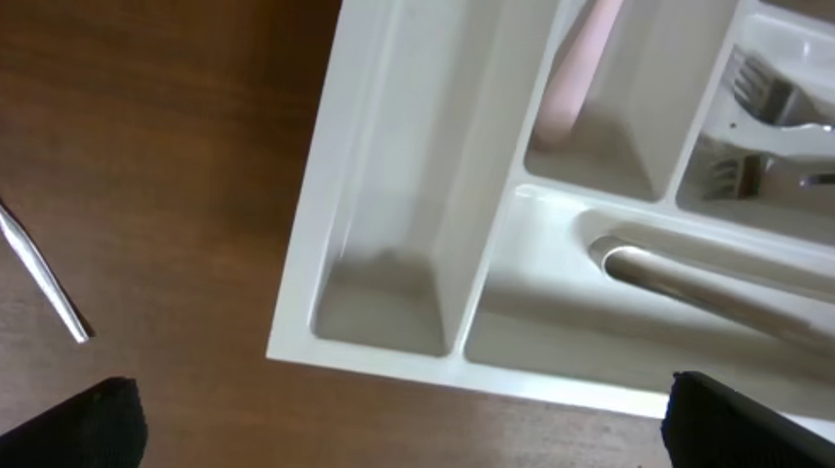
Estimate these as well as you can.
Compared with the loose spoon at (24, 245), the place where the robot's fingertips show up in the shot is lower.
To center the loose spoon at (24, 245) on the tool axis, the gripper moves 20 cm to the left and 7 cm down.
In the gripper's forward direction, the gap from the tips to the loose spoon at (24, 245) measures 18 cm.
